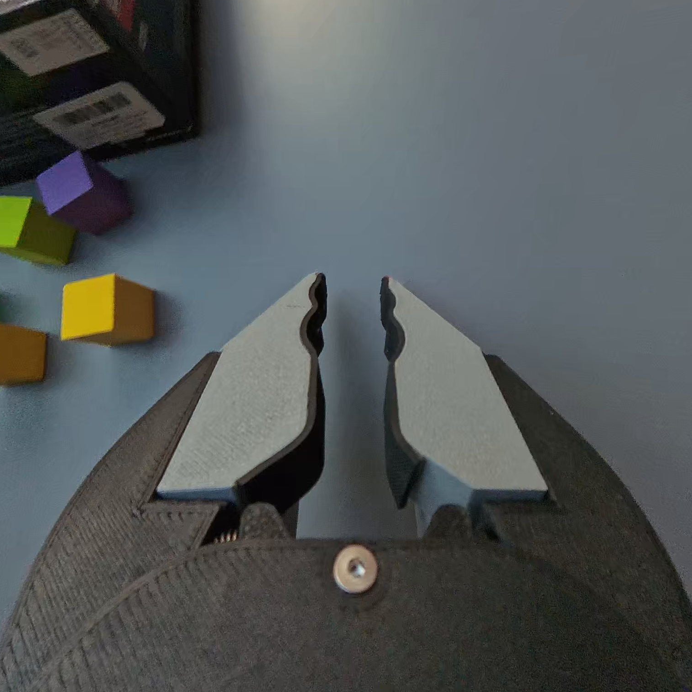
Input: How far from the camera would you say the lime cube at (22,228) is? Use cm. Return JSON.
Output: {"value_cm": 17.3}
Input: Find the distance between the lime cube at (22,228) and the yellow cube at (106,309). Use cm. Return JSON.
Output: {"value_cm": 6.7}
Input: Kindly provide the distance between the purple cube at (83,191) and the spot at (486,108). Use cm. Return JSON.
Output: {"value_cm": 19.2}
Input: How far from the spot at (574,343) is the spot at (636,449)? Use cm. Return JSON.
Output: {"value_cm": 4.1}
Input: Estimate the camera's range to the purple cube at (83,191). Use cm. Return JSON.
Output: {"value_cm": 16.9}
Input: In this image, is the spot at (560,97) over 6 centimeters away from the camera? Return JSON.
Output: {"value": true}
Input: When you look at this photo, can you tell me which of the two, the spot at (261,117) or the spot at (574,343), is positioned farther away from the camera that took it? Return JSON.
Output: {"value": "spot at (261,117)"}
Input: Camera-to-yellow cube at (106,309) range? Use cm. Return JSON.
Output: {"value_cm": 15.7}
